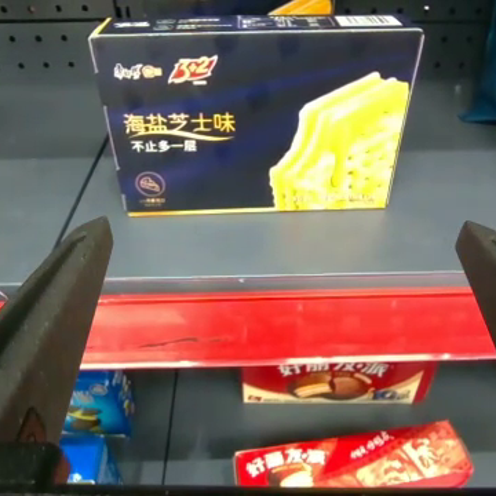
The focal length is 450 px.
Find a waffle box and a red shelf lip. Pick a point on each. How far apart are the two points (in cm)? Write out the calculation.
Waffle box: at (255, 102), depth ~ 30.2 cm
Red shelf lip: at (387, 324), depth ~ 28.4 cm
Offset across the image ~ 16.8 cm
Depth offset = 30.2 - 28.4 = 1.8 cm
Total distance = sqrt(offset across the image**2 + depth offset**2) = sqrt(16.8**2 + 1.8**2) = 16.9 cm
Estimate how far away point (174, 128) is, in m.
0.309
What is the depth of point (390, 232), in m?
0.321
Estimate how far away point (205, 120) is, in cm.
30.7
